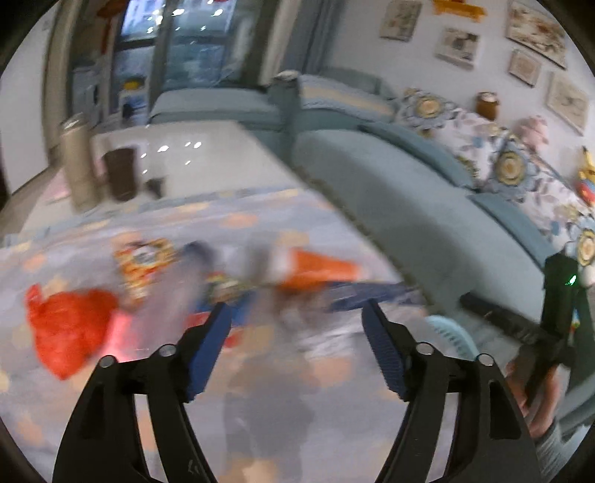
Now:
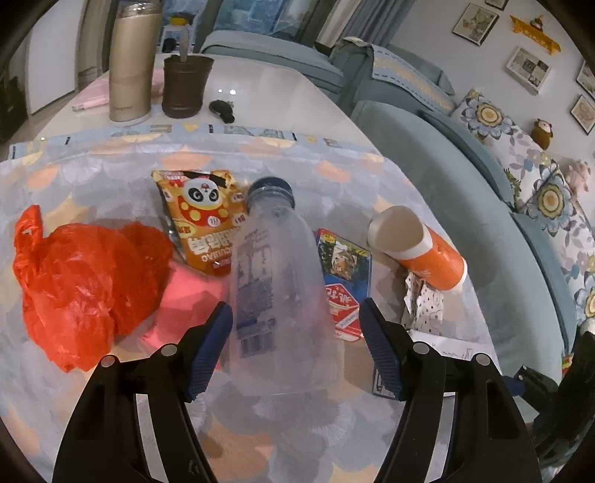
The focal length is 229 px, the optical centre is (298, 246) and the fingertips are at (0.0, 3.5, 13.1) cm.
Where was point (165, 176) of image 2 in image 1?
[118, 249]
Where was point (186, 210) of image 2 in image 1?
[132, 271]
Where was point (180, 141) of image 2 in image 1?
[124, 223]
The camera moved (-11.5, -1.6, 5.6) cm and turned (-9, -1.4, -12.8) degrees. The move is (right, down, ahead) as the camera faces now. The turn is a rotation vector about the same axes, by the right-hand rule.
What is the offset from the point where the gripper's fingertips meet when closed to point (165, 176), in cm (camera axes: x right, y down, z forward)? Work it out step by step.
Match in image 1: (118, 249)
Lens distortion: too large to triangulate
Depth by eye: about 17.7 cm
Right of the camera: about -12.1 cm
Down from the camera: about -6.4 cm
From the fingertips = (right, down, depth) - fingertips = (-12.1, -6.4, 17.7) - (0.0, 3.5, 13.1) = (-12.1, -9.9, 4.6) cm
Would closing now pinch that exact spot? no
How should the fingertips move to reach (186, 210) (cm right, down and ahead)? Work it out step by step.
Match in image 1: (132, 271)
Lens distortion: too large to triangulate
Depth by eye: about 17.2 cm
Right of the camera: about -9.2 cm
Down from the camera: about -3.0 cm
From the fingertips = (right, down, depth) - fingertips = (-9.2, -3.0, 17.2) - (0.0, 3.5, 13.1) = (-9.2, -6.5, 4.1) cm
Would closing now pinch that exact spot? no
